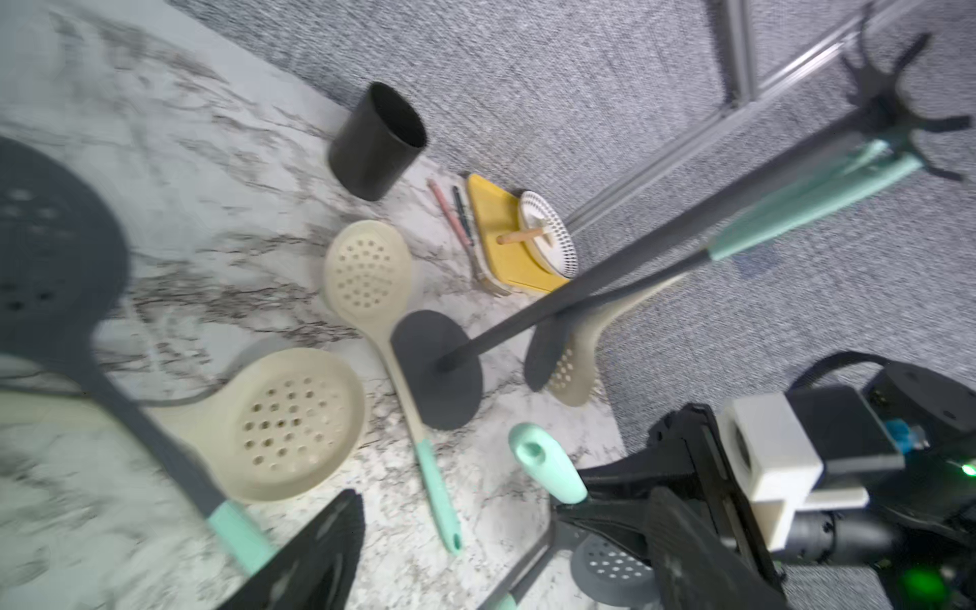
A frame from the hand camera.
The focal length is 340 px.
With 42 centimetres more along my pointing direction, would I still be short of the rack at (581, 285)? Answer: No.
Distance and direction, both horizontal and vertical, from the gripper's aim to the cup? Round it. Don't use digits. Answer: Left by thirteen centimetres / up by seven centimetres.
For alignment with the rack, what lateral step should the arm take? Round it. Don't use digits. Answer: Right by seven centimetres.
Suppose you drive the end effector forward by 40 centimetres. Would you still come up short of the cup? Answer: No.
